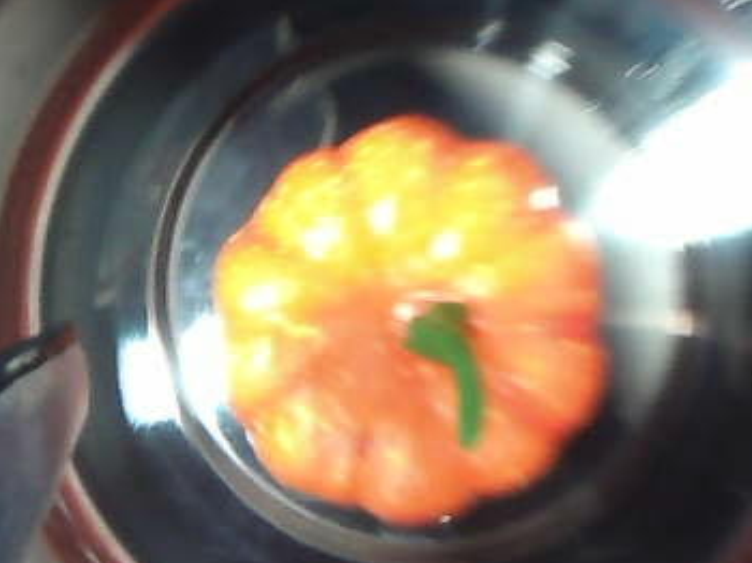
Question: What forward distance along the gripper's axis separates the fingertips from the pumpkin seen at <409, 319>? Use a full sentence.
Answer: In the pointing direction, the distance still to close between the jaws and the pumpkin seen at <409, 319> is 2.1 inches.

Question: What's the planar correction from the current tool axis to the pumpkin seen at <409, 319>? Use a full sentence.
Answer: Aligning the claw with the pumpkin seen at <409, 319> in the gripper frame takes 0.1 inches to the left and 1.0 inches down.

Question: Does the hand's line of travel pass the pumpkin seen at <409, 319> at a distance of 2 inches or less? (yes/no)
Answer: yes

